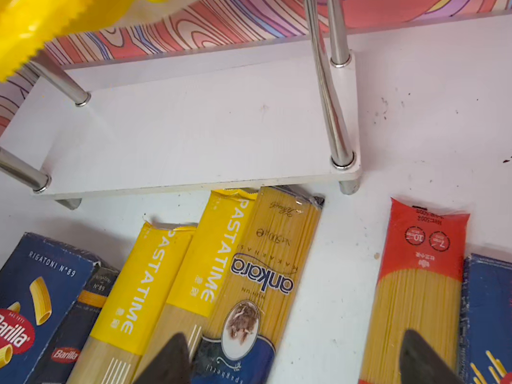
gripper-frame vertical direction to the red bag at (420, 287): down
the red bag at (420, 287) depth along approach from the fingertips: 18.3cm
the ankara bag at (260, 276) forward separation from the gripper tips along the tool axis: 22.2cm
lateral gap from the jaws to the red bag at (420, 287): right: 14.1cm
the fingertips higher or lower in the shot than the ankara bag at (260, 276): lower
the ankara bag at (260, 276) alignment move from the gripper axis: left: 2.9cm and down: 19.2cm
